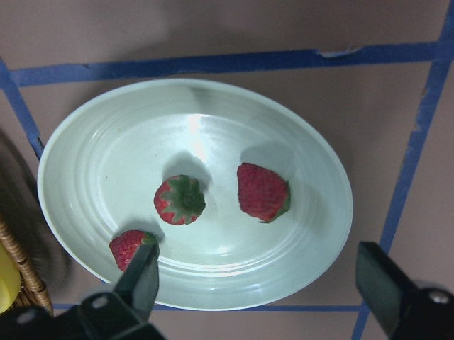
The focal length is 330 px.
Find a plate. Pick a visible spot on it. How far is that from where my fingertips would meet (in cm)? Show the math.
Where the fingertips would meet: at (256, 249), depth ≈ 15.9 cm
Plate: at (100, 155), depth ≈ 20.3 cm
Forward = object depth - fingertip depth = 20.3 - 15.9 = 4.4 cm
Right of the fingertips ≈ -9.3 cm
Down from the fingertips ≈ -4.7 cm
Distance = √(forward² + right² + down²) = √(4.4² + (-9.3)² + (-4.7)²) = 11.3 cm
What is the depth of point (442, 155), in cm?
20.1
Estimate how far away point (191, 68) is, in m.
0.176
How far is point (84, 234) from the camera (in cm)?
23.7
